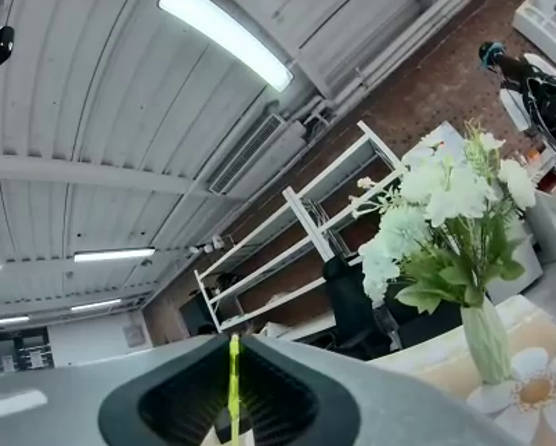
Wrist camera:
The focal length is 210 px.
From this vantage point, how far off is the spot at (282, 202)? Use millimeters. approximately 3019 mm
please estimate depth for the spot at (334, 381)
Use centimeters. approximately 7.8 cm
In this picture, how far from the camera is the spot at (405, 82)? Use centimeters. approximately 216.9 cm
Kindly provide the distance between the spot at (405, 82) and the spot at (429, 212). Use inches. approximately 116.6 in
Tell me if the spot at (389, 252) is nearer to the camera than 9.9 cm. no
